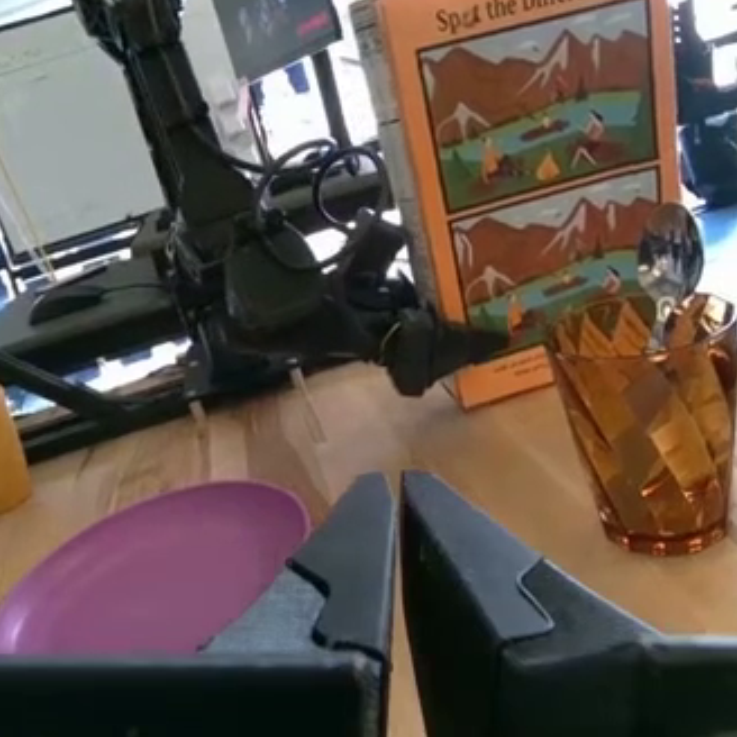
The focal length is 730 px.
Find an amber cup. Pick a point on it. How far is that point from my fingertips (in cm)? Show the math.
Where the fingertips would meet: at (397, 501), depth ≈ 10.9 cm
Amber cup: at (648, 398), depth ≈ 32.4 cm
Ahead = object depth - fingertip depth = 32.4 - 10.9 = 21.5 cm
Right of the fingertips ≈ 13.3 cm
Down from the fingertips ≈ -0.9 cm
Straight-line distance = sqrt(ahead^2 + right^2 + down^2) = sqrt(21.5^2 + 13.3^2 + (-0.9)^2) = 25.3 cm
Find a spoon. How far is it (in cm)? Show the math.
Location: (672, 243)
Edges: (670, 203), (670, 322)
Span in pixels = 322 - 203 = 119 px
Physical span ≈ 5.9 cm
Depth = focal length * physical span / span in pixels = 730 * 5.9 / 119 = 36.2 cm
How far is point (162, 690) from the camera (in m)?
0.035
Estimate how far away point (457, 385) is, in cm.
57.5
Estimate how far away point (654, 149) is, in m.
0.528
